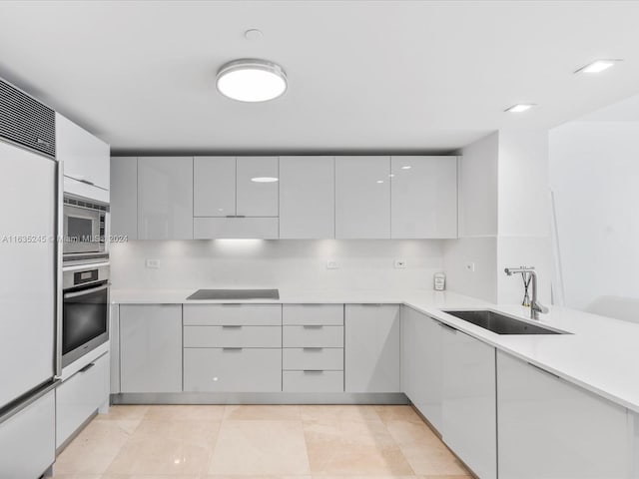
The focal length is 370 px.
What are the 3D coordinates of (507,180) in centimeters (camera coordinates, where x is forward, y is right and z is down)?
(285, 144, -45)

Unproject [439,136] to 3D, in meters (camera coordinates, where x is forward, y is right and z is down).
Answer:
(3.04, 0.98, -0.84)

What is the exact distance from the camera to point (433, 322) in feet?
8.34

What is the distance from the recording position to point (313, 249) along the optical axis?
3752 mm

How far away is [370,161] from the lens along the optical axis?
342 cm

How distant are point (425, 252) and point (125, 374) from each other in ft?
9.64

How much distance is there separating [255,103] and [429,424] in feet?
8.38

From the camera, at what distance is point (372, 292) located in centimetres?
364

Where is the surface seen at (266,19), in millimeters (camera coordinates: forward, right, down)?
(1406, -201, -830)

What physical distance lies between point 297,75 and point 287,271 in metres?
2.19

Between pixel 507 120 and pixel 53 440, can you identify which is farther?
pixel 507 120

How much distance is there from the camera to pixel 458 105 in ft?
7.66

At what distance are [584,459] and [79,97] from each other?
2.95 m

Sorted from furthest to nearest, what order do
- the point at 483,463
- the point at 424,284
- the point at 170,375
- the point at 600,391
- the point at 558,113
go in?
the point at 424,284 → the point at 170,375 → the point at 558,113 → the point at 483,463 → the point at 600,391

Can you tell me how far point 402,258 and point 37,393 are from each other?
302 centimetres

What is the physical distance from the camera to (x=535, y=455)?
1538 millimetres

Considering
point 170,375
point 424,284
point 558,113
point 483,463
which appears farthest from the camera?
point 424,284

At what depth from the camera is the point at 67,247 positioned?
219 centimetres

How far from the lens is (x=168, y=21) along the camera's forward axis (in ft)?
4.65

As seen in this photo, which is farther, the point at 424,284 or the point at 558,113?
the point at 424,284

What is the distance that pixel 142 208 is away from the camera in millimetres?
3338

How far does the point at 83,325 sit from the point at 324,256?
211cm

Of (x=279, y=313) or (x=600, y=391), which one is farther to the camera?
(x=279, y=313)
